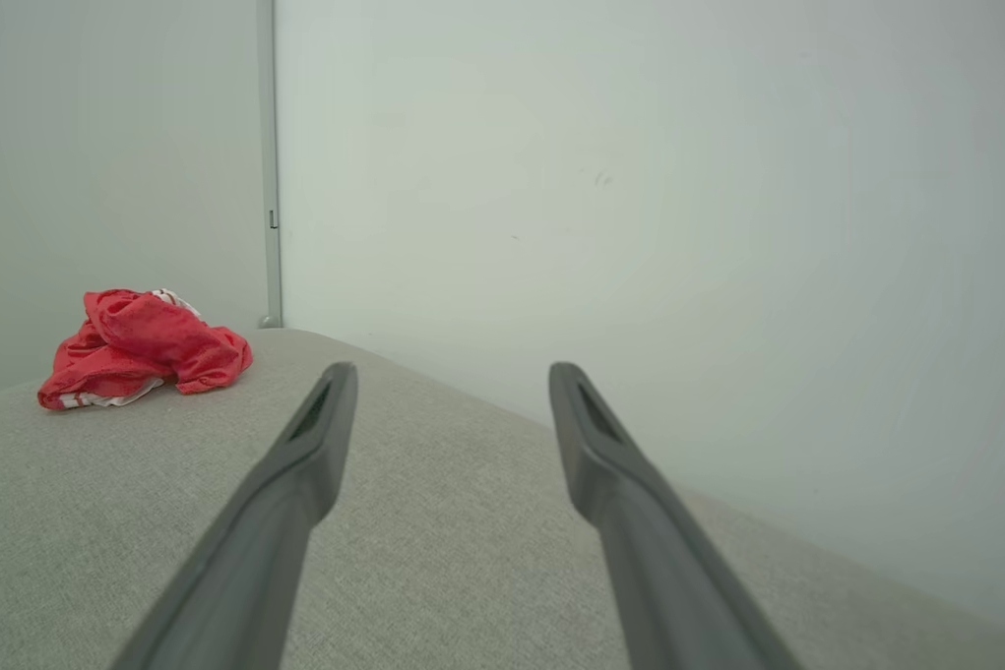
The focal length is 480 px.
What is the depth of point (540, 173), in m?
0.624
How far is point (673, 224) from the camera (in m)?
0.542
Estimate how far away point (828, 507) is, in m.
0.505
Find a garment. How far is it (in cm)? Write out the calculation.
Position in the image: (142, 350)
Edges: (141, 293), (146, 395)
Apparent span = sqrt((146 - 141)^2 + (395 - 293)^2) = 102 px
Actual span ≈ 9.8 cm
Depth = focal length * actual span / apparent span = 480 * 9.8 / 102 = 46.1 cm
